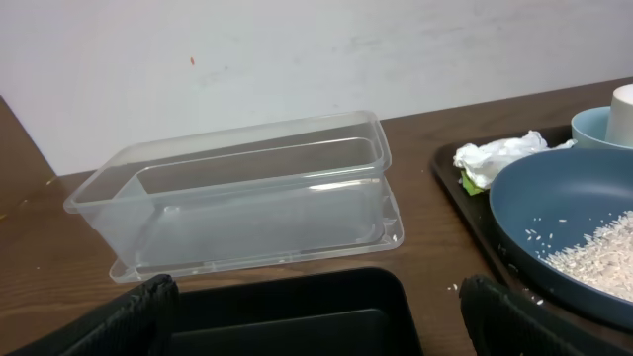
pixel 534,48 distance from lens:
22 inches.
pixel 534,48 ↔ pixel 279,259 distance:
22 inches.
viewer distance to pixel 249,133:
15 inches.
